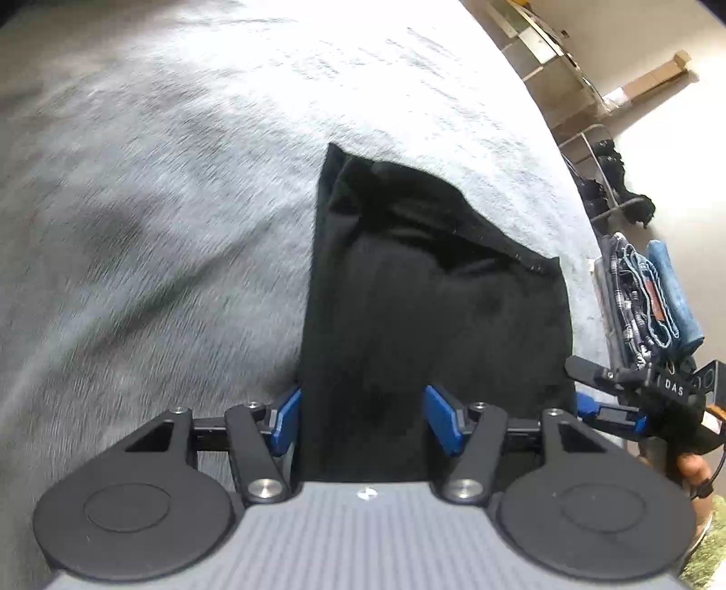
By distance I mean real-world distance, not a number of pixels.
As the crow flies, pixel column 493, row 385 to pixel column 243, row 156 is 19.4 centimetres.
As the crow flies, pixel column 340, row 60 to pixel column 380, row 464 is 30.5 centimetres.
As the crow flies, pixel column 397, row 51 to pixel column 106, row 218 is 36.5 centimetres.
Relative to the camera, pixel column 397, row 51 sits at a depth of 30.8 centimetres.
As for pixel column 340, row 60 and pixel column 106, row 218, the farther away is pixel column 340, row 60.
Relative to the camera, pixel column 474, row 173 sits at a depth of 29.1 centimetres.
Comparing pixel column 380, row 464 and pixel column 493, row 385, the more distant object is pixel column 493, row 385.
